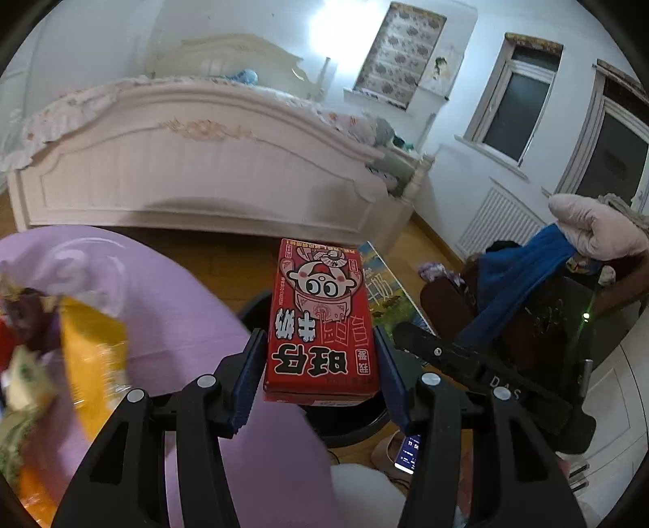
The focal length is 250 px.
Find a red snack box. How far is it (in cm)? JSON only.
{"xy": [321, 340], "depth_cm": 10.6}
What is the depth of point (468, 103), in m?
1.603
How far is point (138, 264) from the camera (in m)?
0.208
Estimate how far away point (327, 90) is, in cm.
231.4
